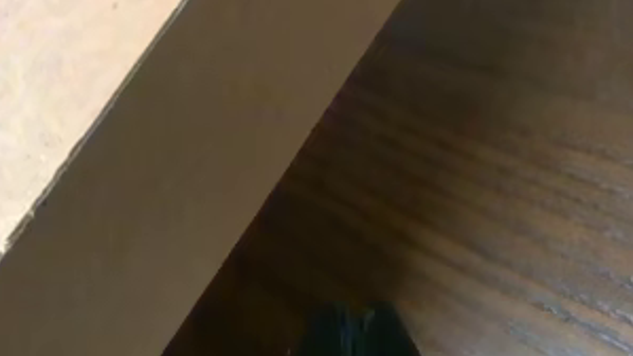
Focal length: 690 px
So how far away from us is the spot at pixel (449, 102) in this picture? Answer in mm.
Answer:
174 millimeters.
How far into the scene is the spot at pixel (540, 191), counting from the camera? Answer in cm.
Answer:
Looks like 15.8 centimeters.
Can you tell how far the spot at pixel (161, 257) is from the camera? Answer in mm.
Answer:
The depth is 98 millimeters.
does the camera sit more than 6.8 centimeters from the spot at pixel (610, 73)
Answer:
yes
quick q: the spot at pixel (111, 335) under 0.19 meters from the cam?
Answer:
yes
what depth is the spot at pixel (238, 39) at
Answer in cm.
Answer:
Around 9.1 centimeters.
